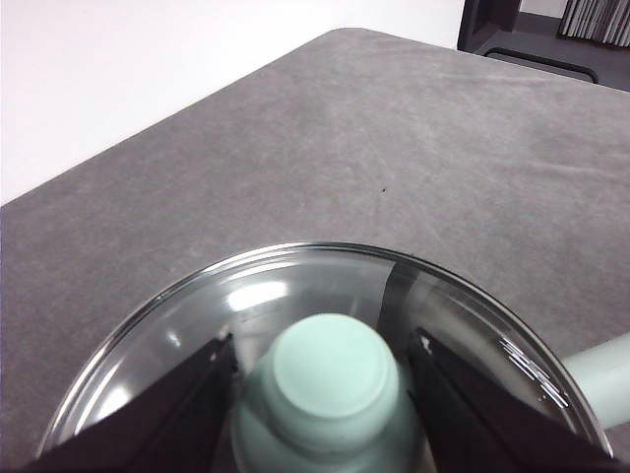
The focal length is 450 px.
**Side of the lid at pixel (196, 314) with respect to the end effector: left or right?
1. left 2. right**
1

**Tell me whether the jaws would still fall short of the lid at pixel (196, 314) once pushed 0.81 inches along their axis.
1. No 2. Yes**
2

